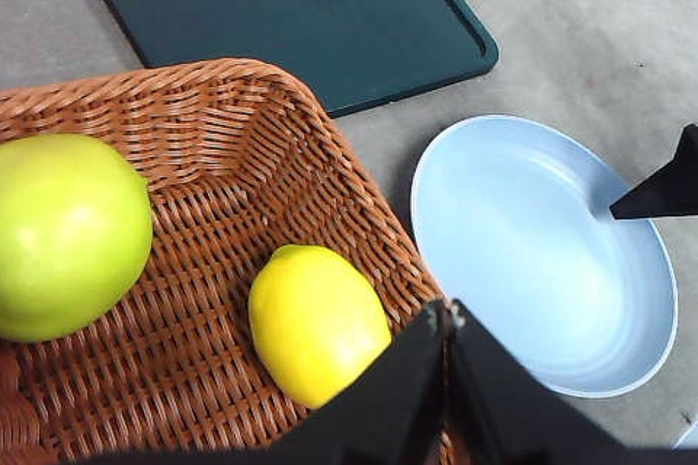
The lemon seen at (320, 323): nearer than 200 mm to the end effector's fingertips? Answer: yes
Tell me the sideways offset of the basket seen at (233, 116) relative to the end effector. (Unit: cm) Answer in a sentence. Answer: The arm's lateral step to align the jaws with the basket seen at (233, 116) is 11.0 cm to the left.
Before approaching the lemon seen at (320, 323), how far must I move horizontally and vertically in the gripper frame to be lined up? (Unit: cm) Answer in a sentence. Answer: It's 5.2 cm to the left and 7.7 cm down in the gripper's frame.
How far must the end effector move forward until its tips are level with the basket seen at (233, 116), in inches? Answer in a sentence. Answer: For the fingertips to be even with the basket seen at (233, 116), the arm must advance 8.6 in.
